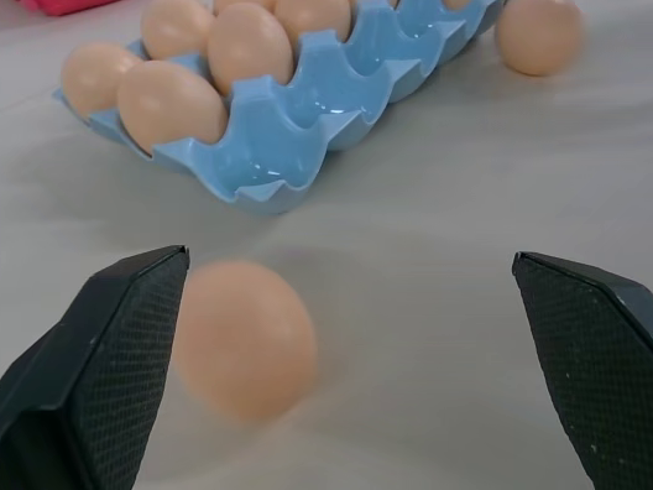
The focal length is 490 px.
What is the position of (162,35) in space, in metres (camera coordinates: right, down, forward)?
(-0.079, -0.102, 0.231)

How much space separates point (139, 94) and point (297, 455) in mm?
144

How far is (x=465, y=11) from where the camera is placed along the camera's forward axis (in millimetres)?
265

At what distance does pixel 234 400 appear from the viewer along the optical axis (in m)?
0.124

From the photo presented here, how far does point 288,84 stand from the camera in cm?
21.6

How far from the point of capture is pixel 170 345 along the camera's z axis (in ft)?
0.304

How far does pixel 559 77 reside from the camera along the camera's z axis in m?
0.256

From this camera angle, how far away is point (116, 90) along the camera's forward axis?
20.5 cm

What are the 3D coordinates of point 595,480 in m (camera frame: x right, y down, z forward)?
(0.041, 0.036, 0.076)

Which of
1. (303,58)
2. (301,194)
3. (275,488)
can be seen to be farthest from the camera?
(303,58)

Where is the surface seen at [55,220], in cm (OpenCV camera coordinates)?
(-11.7, -1.0, 20.6)

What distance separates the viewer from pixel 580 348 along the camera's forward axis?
79 millimetres

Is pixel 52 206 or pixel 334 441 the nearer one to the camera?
pixel 334 441

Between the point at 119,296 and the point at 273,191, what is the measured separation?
9.5 cm

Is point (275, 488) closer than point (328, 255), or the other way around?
point (275, 488)

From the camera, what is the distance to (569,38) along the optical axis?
0.243m

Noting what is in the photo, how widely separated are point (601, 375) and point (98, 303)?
0.246 feet

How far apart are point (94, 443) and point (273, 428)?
76mm

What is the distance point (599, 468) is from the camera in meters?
0.075

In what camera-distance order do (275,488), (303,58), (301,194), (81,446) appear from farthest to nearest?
(303,58)
(301,194)
(275,488)
(81,446)

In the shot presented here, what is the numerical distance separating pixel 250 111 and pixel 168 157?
0.038 metres

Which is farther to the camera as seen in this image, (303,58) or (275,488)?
(303,58)

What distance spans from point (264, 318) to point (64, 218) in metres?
0.131
